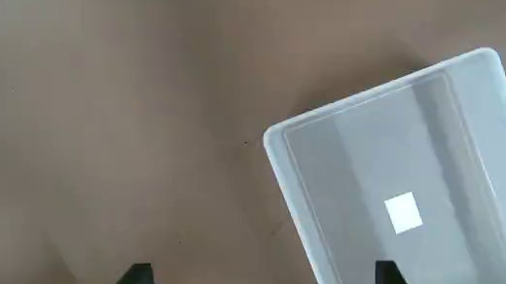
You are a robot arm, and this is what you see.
Question: What's the grasp width for the small white label? I need it in cm. Digits only.
Answer: 3.6

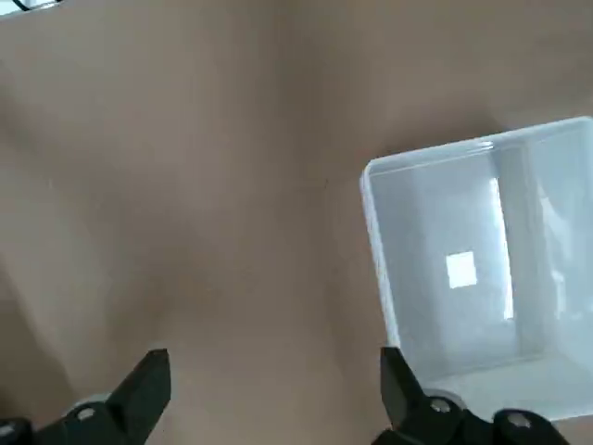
Question: What's the grasp width for the white label? I need it in cm. Digits only.
Answer: 3.6

